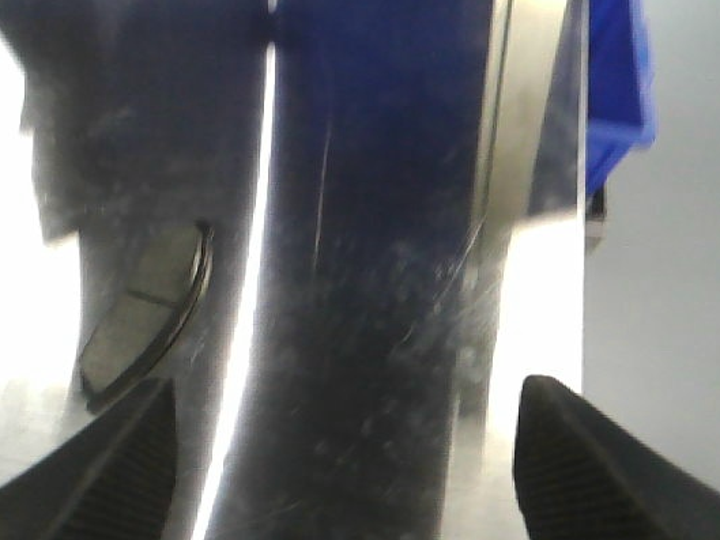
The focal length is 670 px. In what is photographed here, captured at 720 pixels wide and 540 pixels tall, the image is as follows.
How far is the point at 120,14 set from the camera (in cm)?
48.2

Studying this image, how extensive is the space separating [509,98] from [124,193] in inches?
9.44

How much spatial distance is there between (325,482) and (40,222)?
0.751ft

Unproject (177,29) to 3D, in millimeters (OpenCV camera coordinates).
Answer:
(-127, -169, 470)

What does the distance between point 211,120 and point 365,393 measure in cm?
20.7

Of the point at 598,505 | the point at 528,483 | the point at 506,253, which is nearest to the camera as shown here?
the point at 598,505

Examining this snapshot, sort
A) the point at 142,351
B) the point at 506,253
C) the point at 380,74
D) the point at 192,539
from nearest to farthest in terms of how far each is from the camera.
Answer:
the point at 192,539
the point at 142,351
the point at 506,253
the point at 380,74

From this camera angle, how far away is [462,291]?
0.353m

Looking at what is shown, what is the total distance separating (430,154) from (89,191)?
0.206m

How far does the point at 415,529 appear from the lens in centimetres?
30.0

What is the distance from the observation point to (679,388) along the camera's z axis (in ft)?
3.786

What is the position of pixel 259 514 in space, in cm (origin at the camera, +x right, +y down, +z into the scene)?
(-4.5, 11.1, 30.8)

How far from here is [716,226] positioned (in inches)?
51.10

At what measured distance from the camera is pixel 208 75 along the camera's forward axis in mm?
446

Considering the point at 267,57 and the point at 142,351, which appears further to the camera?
the point at 267,57

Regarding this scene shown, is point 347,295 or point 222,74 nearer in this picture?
point 347,295

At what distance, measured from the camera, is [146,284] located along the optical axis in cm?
35.6

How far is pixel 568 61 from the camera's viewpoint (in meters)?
0.424

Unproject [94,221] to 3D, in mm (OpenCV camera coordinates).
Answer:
(-155, -29, 394)

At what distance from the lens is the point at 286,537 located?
0.992 ft

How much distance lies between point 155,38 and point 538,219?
0.290m

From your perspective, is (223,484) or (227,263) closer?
(223,484)
